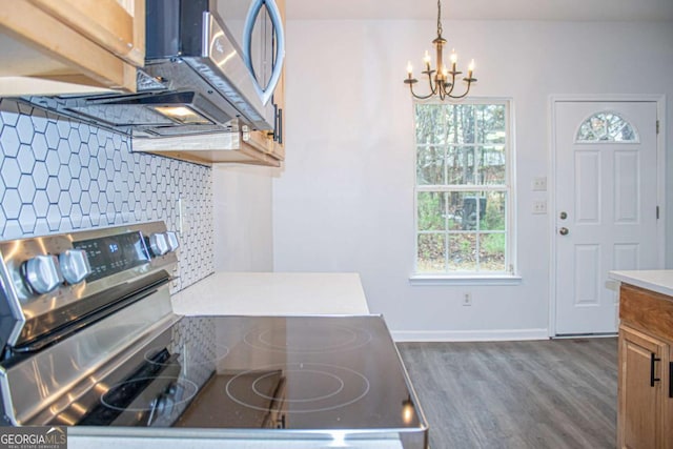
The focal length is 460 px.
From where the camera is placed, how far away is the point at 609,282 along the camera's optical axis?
12.4 ft

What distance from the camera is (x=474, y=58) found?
147 inches

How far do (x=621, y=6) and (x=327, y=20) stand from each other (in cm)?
224

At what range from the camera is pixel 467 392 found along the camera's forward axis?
2736 mm

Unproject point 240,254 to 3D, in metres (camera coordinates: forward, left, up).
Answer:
(2.62, 0.55, -0.17)

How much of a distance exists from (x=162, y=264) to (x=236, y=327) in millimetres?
255

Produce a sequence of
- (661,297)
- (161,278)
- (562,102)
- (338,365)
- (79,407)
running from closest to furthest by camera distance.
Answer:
(79,407)
(338,365)
(161,278)
(661,297)
(562,102)

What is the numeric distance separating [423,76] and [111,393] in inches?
136

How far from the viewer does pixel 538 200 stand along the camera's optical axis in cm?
379

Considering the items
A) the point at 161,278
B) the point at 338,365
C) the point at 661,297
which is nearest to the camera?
the point at 338,365

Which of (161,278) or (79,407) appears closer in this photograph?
(79,407)

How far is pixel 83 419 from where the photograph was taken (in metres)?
0.66

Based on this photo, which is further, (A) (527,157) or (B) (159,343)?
(A) (527,157)

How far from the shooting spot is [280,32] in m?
0.96

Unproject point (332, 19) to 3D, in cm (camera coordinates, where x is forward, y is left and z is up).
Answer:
(369, 3, 164)

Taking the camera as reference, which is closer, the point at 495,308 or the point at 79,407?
the point at 79,407

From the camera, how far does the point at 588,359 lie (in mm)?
3301

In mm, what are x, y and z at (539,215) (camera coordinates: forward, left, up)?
(3793, -1676, 78)

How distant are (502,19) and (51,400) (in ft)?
13.0

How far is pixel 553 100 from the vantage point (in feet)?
12.3

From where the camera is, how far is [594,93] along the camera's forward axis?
3785 mm

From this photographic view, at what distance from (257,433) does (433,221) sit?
3.40m

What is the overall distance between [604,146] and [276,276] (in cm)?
316
